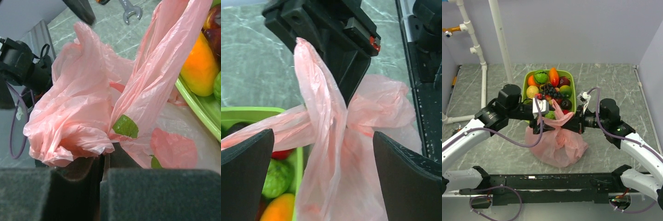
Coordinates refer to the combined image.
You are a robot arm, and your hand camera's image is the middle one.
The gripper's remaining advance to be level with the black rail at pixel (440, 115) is 17.0 centimeters.
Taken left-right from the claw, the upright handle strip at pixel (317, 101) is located 0.5 centimeters left.
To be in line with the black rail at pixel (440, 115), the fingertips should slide 22.8 centimeters right.
